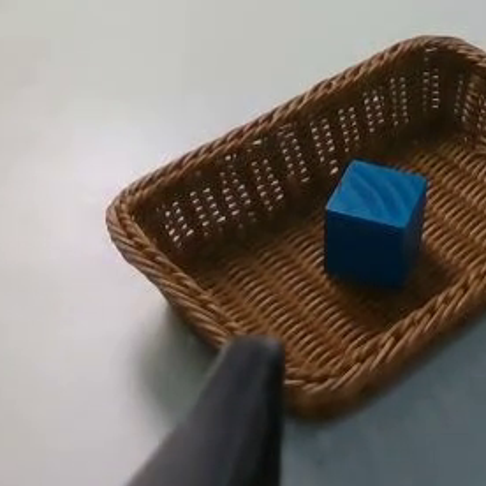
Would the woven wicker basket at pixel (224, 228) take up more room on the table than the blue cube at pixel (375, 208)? yes
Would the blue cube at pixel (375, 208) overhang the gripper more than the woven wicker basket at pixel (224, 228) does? no
